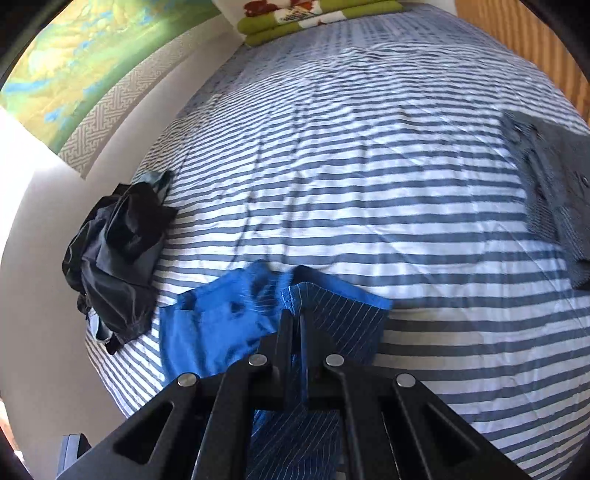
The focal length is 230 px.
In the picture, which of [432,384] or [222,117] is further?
[222,117]

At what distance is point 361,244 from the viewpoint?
0.648 feet

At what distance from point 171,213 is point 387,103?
0.390 metres

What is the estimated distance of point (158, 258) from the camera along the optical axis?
34.0 centimetres

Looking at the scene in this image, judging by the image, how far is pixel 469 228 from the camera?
6.12 inches

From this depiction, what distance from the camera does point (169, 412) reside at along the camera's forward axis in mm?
51

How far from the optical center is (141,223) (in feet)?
0.936

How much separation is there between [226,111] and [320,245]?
0.469 m

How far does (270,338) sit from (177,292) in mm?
248

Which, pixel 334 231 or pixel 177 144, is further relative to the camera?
pixel 177 144

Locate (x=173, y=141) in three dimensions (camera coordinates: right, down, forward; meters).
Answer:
(-0.378, -0.349, 0.561)

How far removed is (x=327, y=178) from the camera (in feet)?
0.787

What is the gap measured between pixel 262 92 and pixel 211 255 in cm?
39.8

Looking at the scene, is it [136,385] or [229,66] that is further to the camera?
[229,66]

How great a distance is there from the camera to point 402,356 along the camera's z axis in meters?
0.149

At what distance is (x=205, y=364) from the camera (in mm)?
213

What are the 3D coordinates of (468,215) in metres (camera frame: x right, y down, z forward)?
(0.154, -0.036, 0.158)

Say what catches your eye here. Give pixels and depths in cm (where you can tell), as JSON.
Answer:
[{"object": "crumpled black garment", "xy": [118, 254], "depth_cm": 28.0}, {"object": "folded grey checked garment", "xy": [553, 192]}, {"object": "green floral pillow", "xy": [313, 18]}]
